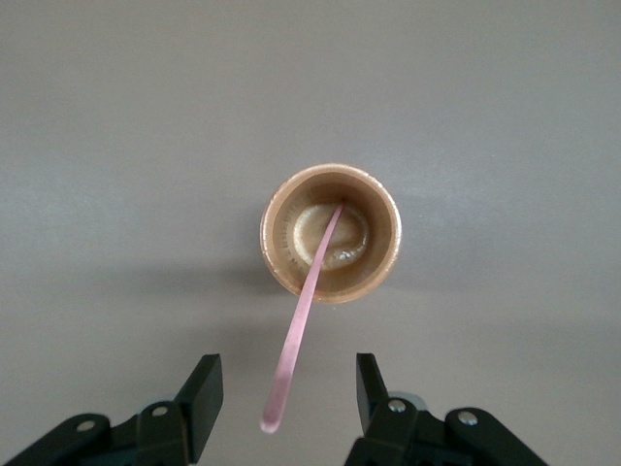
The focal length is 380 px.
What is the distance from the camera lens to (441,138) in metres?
0.334

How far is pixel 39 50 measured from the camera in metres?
0.354

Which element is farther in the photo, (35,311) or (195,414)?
(35,311)

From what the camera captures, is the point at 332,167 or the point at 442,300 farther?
the point at 442,300

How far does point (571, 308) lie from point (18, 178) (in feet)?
1.718

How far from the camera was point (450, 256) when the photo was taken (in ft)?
1.097

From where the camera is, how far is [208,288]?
346 mm

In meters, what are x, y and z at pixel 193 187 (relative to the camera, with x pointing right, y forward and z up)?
(-0.110, 0.347, 0.043)

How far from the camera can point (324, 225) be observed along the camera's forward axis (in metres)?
0.334

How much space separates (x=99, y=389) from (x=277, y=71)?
341mm

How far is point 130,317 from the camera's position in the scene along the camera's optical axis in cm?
35.0

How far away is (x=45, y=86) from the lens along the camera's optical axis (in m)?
0.353

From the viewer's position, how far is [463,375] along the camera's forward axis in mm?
334

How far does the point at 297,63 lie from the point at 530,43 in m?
0.208

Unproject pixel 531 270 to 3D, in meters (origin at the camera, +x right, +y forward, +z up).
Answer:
(0.194, 0.331, -0.032)

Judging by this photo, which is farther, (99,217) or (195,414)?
(99,217)

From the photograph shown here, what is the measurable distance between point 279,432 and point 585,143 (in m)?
0.377

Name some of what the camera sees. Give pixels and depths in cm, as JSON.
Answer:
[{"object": "stick", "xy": [300, 326], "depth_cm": 18.5}, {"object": "cup", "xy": [383, 208], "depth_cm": 23.0}]
